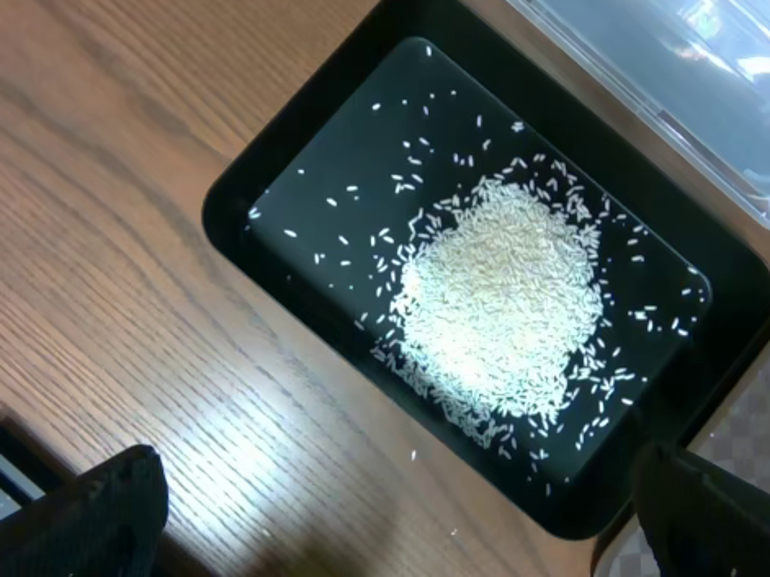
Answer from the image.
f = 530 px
1. Which side of the fingers is the black tray seen at (x=422, y=56) on, and how far over?
0.6 in right.
2. How far must I push the gripper forward so the fingertips line up with the black tray seen at (x=422, y=56)?
11.1 in.
3. To center the gripper's aim on the black tray seen at (x=422, y=56), which vertical direction in the camera picture?
Up.
